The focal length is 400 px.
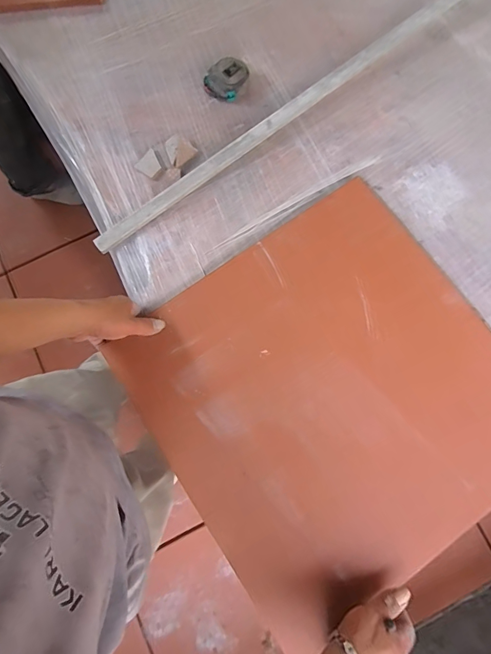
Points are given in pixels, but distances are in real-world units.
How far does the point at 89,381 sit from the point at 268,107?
0.600 meters

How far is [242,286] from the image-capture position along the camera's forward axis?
618 mm

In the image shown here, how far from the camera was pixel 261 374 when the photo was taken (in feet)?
1.987

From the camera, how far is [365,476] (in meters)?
0.579

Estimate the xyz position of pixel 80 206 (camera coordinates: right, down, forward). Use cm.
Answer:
(-59.2, -44.0, 137.9)

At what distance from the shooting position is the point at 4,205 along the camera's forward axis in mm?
1395

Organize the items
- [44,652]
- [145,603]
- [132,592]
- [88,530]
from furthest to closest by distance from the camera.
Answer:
[145,603] > [132,592] > [88,530] > [44,652]

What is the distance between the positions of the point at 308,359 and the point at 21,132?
3.499ft

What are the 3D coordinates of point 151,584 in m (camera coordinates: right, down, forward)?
(-0.272, 0.726, 1.231)

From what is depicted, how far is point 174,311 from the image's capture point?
0.611 m

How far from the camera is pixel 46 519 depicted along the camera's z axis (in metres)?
0.291

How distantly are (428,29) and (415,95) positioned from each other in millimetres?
134

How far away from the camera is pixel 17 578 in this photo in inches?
9.66

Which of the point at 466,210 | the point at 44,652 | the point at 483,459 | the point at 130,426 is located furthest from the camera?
the point at 130,426

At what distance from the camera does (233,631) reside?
4.182 ft

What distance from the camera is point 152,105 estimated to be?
672 millimetres

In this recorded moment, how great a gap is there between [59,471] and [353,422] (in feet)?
1.318

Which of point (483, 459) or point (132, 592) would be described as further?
point (483, 459)

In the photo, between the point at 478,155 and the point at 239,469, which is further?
the point at 478,155

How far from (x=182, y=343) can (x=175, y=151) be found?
33.0 centimetres

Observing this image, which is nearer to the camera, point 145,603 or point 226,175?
point 226,175

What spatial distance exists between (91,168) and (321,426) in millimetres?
563

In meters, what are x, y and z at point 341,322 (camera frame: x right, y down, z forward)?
(0.145, -0.012, 0.616)
